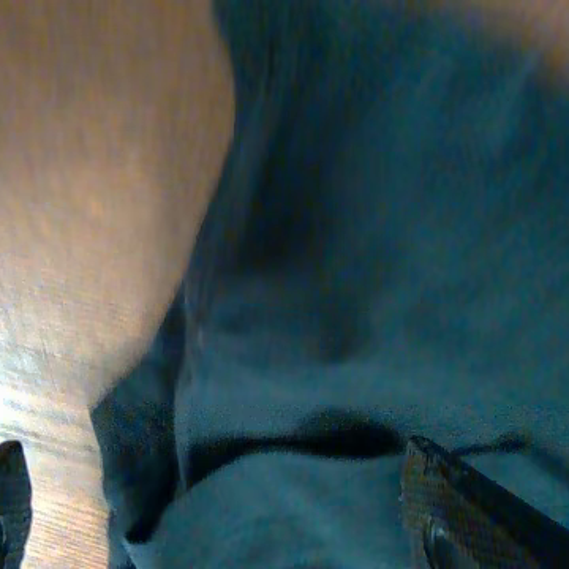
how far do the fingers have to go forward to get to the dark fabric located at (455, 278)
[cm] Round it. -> 5 centimetres
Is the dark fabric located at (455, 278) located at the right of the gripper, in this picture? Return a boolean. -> true
